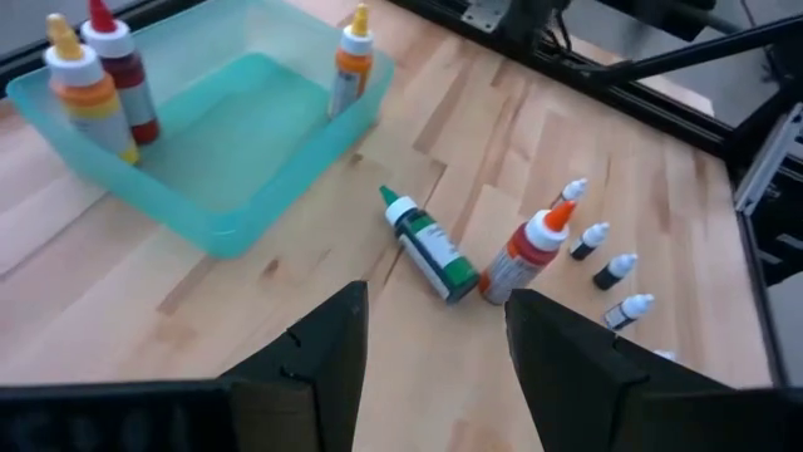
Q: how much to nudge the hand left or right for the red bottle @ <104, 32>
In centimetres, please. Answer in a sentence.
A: Seen from the wrist camera, the red bottle @ <104, 32> is offset from the fingertips by 21.7 centimetres to the left.
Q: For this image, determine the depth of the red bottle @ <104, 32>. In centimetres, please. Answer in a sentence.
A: The range from the camera to the red bottle @ <104, 32> is 27.5 centimetres.
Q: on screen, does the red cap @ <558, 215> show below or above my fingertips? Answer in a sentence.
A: In the photo, the red cap @ <558, 215> is above the fingertips.
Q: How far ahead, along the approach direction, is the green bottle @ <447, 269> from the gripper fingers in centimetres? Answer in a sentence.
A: Projected onto the approach axis, the distance from the fingertips to the green bottle @ <447, 269> comes to 19.1 centimetres.
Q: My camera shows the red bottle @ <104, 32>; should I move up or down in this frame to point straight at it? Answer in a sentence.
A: From the wrist cam's viewpoint, getting the tool on the red bottle @ <104, 32> means going up.
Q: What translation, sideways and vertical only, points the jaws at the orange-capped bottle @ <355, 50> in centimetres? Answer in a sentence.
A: To face the orange-capped bottle @ <355, 50> head-on, the hand should translate 5.5 centimetres to the left and 8.2 centimetres up.
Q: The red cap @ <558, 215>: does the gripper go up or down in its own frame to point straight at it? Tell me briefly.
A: Move the gripper down.
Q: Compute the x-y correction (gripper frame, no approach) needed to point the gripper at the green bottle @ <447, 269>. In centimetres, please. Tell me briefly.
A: It's 2.2 centimetres to the right and 8.2 centimetres down.
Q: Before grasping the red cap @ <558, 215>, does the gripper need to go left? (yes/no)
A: No
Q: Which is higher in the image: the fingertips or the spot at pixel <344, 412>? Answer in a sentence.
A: The fingertips are higher in the image.
